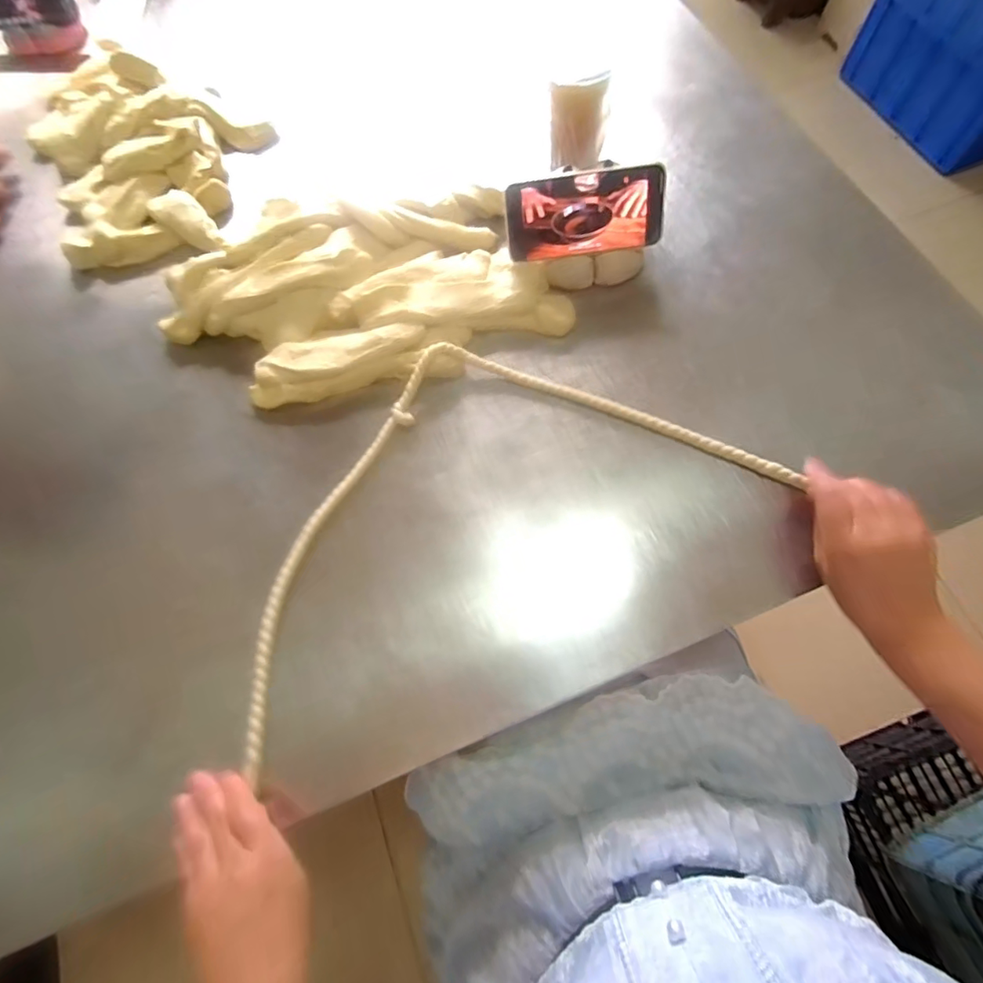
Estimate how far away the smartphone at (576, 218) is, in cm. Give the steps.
Edges: (506, 221), (664, 199)
Real span across the line of sight ~ 15.7 cm
Span in the image = sqrt((664 - 506)**2 + (221 - 199)**2) = 160 px
Focal length ~ 510 px
Distance = focal length * real span / span in the image = 510 * 15.7 / 160 = 50.0 cm
